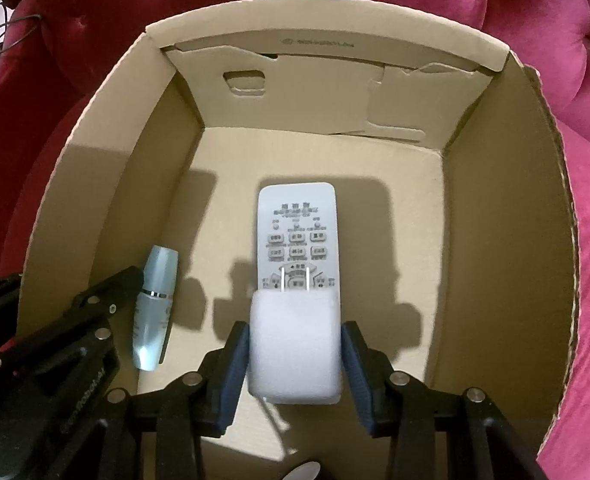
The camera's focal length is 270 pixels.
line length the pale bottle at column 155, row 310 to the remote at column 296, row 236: 4.1 inches
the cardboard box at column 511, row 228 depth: 3.6 inches
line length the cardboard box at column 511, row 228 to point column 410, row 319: 3.5 inches
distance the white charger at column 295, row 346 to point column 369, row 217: 4.2 inches
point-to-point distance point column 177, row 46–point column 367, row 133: 5.9 inches
